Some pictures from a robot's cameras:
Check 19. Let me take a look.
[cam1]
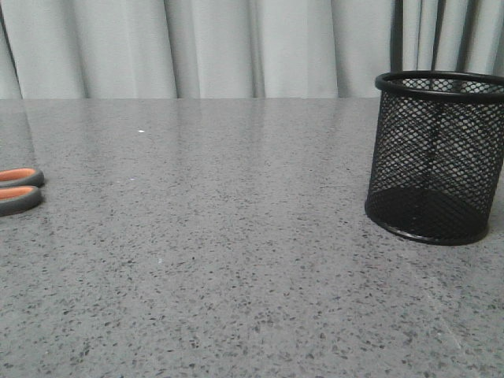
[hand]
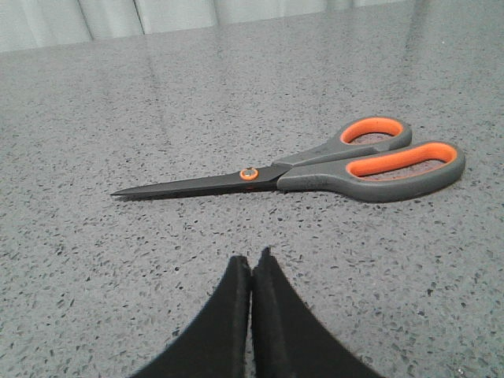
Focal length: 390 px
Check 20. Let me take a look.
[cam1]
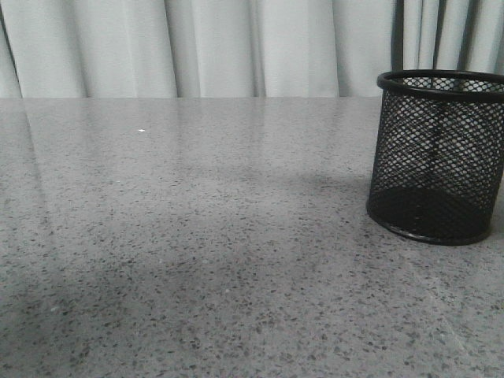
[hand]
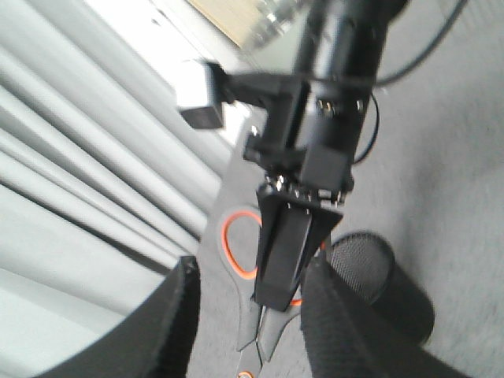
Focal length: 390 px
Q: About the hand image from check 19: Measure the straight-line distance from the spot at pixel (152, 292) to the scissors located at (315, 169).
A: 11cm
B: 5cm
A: A
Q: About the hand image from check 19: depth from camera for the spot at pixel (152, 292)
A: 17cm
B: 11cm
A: A
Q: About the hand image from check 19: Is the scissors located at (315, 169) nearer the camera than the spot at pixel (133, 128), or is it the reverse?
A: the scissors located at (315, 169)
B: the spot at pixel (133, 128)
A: A
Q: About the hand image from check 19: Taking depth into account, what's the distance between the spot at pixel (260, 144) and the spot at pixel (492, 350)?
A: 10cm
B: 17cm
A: B
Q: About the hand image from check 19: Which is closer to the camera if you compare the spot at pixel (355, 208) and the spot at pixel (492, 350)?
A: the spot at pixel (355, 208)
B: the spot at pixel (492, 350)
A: B
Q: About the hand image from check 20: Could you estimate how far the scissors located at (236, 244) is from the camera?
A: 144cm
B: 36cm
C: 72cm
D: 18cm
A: C
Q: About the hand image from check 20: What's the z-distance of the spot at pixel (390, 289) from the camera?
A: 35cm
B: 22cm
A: A
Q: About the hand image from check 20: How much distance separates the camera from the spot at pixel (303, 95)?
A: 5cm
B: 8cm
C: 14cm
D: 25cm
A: D
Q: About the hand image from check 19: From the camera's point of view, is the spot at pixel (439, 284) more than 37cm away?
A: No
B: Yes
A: A
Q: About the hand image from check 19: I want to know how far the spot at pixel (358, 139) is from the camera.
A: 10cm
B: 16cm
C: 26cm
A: C
